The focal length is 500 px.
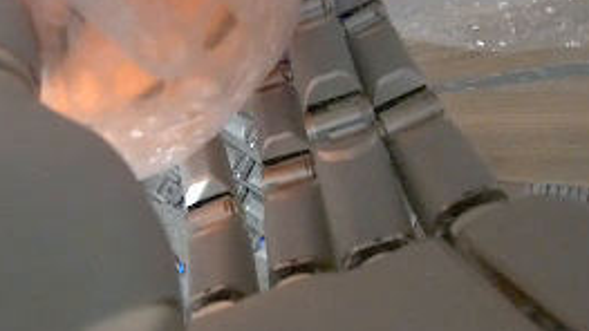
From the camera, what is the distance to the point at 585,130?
0.42m

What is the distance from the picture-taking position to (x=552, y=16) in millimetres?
278

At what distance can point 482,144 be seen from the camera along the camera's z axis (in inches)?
20.96

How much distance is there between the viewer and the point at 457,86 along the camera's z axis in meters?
0.41

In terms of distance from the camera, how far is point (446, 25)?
312mm

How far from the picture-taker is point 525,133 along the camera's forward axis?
1.532 feet

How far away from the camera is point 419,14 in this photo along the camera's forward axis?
307 millimetres

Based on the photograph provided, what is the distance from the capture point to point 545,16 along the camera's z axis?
0.28 metres
